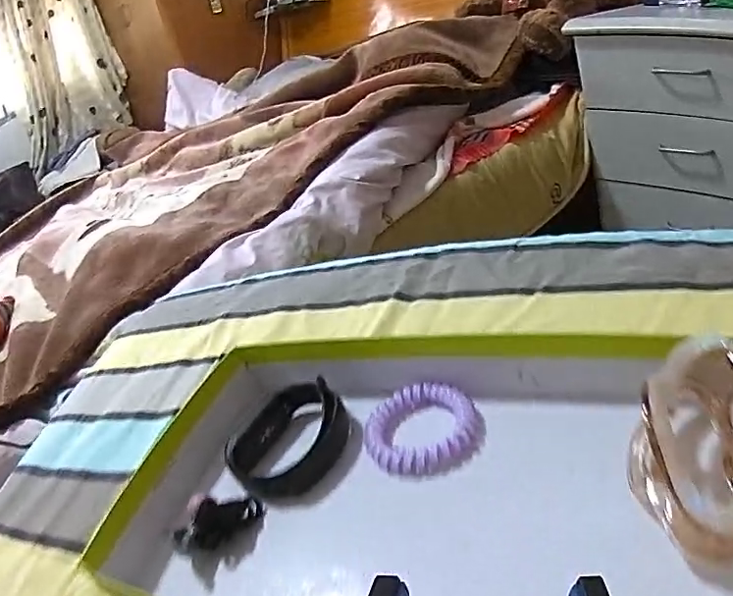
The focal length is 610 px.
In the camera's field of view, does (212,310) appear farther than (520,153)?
No

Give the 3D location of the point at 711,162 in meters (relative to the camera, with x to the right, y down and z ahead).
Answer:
(0.537, -0.249, 0.853)

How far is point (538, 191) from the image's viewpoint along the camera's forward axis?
39.12 inches

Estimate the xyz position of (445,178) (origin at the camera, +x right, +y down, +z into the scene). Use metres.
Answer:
(0.115, -0.186, 0.917)

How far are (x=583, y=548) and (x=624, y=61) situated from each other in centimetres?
91.6

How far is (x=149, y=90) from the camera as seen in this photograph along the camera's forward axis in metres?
2.366

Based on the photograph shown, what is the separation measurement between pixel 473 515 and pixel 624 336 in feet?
0.313

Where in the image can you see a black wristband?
[289,439]

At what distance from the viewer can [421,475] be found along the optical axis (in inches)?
9.44

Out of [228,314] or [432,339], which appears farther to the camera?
[228,314]

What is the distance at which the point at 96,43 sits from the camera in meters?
2.393

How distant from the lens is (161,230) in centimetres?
88.8

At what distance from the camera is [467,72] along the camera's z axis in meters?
1.071

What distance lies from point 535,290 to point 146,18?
227.7 cm

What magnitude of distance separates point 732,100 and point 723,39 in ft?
0.328

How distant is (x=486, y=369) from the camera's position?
265mm

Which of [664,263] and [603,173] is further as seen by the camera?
[603,173]

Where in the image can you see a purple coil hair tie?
(425,429)

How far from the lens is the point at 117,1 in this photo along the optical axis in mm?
2199
